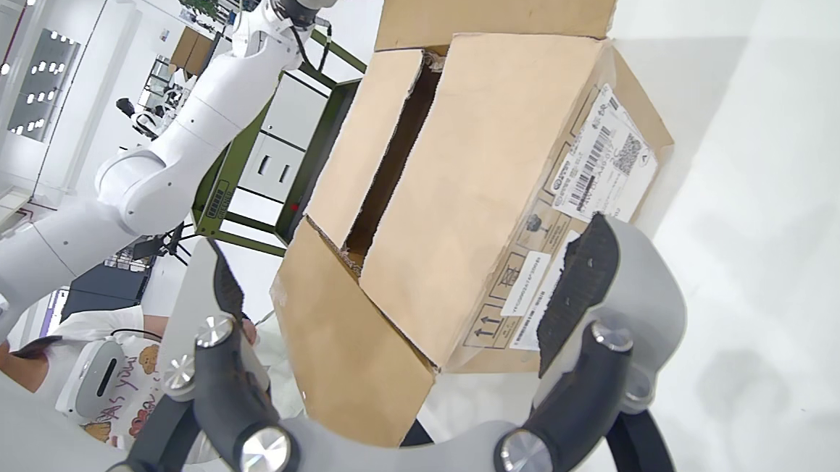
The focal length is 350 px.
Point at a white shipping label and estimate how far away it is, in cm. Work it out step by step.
Position in the image: (606, 172)
Edges: (581, 219), (633, 121)
Span in the image = sqrt((633 - 581)^2 + (219 - 121)^2) = 111 px
True span: about 8.3 cm
Depth = focal length * true span / span in the image = 350 * 8.3 / 111 = 26.2 cm
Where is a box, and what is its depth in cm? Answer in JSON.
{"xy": [497, 119], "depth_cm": 24.0}
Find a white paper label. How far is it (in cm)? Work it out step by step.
Position in the image: (526, 284)
Edges: (511, 315), (541, 253)
Span in the image = sqrt((541 - 511)^2 + (315 - 253)^2) = 69 px
True span: about 5.0 cm
Depth = focal length * true span / span in the image = 350 * 5.0 / 69 = 25.4 cm
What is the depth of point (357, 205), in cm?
35.9
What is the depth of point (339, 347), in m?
0.307
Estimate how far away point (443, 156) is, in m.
0.275
